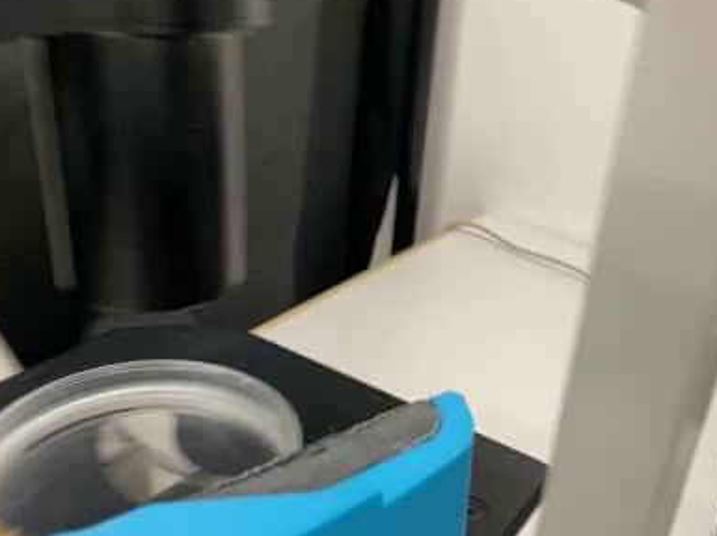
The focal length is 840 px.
<question>width of the black cylinder at <148, 105>, in millimeters? No need to be exact.</question>
<answer>Something like 42 millimeters.</answer>
<question>how long the black cylinder at <148, 105> is, in millimeters? No need to be exact.</question>
<answer>I'd put the black cylinder at <148, 105> at 66 millimeters.</answer>
<question>camera to the petri dish distance pls
Use millimeters. No need to be exact.</question>
<answer>276 millimeters or so.</answer>
<question>Give an estimate of the distance between the petri dish at <107, 440> and the black cylinder at <148, 105>. Use millimeters. No need to be exact.</question>
<answer>Around 132 millimeters, point to point.</answer>
<question>Estimate the distance from the camera to the black cylinder at <148, 105>. Use millimeters. No need to be exact.</question>
<answer>I'd say 190 millimeters.</answer>
